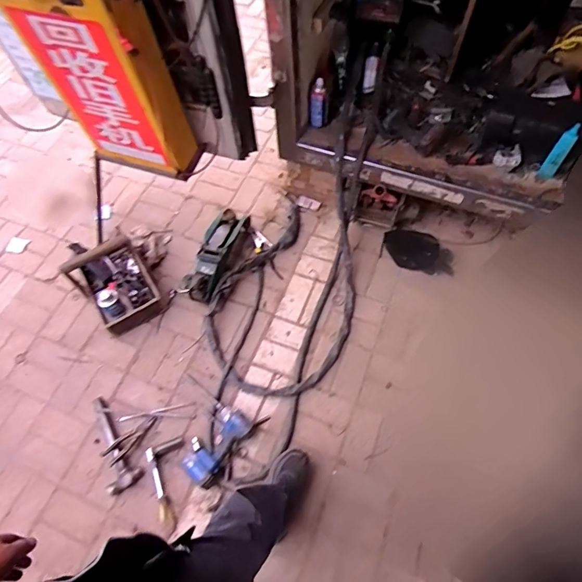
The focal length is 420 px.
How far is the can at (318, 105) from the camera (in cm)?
151.7
